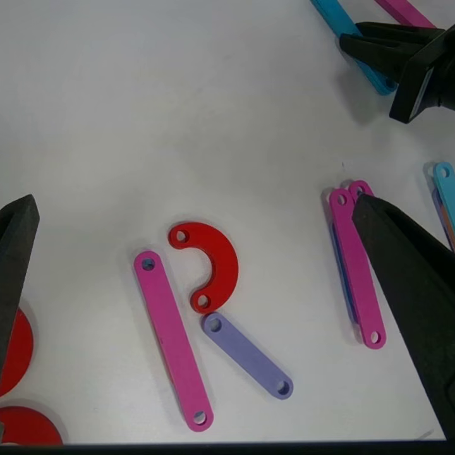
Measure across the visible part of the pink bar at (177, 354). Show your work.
True size ≈ 13.3 cm
Opposite edges: (143, 251), (203, 430)
Size in the image = √((203 − 143)² + (430 − 251)²) = 189 px
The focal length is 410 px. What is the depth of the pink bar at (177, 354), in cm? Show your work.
Distance = focal length × true size / size in the image = 410 × 13.3 / 189 = 28.9 cm
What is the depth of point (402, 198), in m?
0.357
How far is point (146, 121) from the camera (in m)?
0.318
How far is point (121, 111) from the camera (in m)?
0.315
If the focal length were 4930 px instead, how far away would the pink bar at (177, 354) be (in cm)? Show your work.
Distance = focal length × true size / size in the image = 4930 × 13.3 / 189 = 346.9 cm
